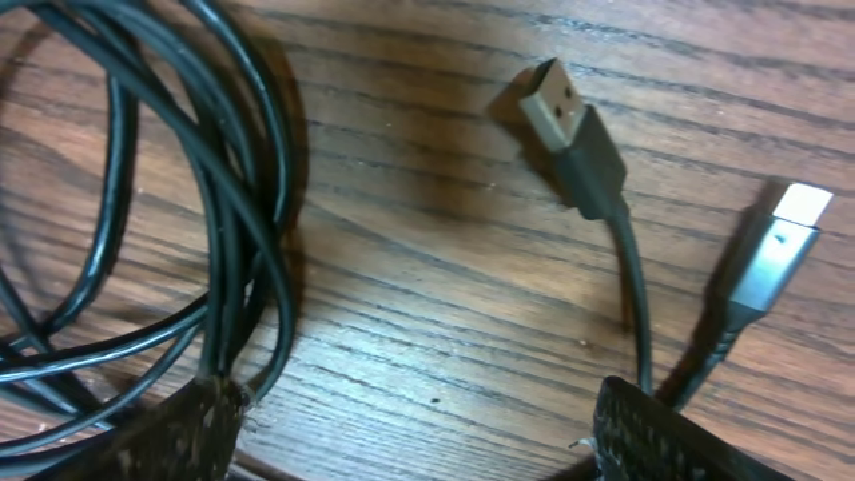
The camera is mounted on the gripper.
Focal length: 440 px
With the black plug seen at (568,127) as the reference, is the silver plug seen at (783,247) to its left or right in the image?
Right.
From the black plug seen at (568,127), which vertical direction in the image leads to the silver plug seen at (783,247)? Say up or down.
Down.
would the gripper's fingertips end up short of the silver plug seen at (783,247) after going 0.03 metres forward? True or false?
False.
